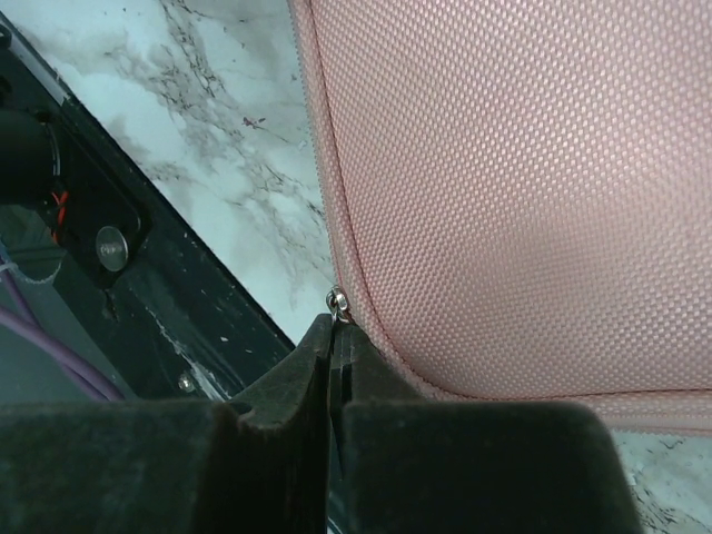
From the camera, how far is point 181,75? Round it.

about 25 cm

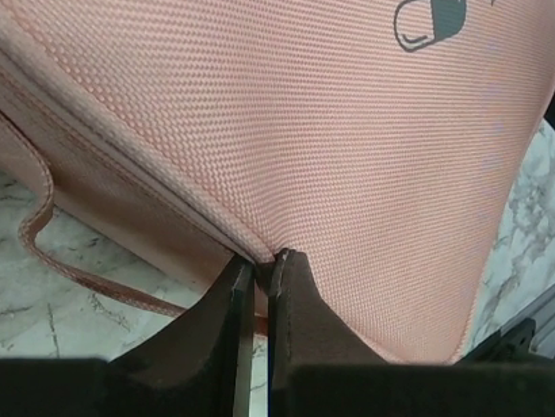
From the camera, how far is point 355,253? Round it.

about 16 cm

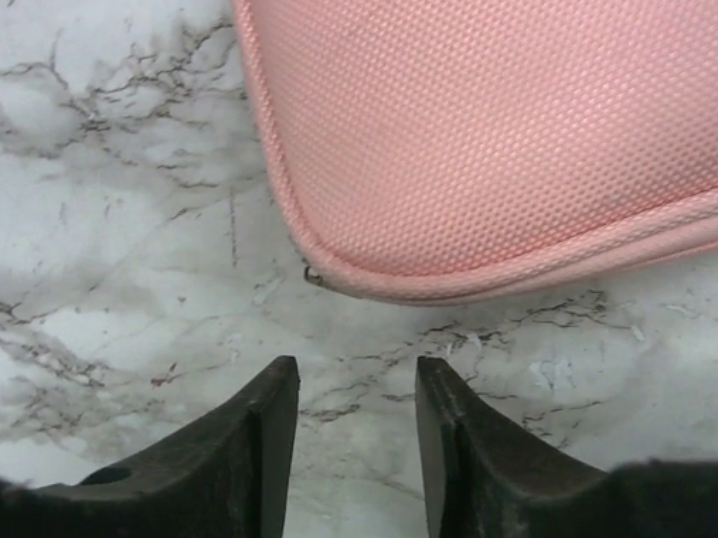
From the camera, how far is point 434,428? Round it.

about 10 cm

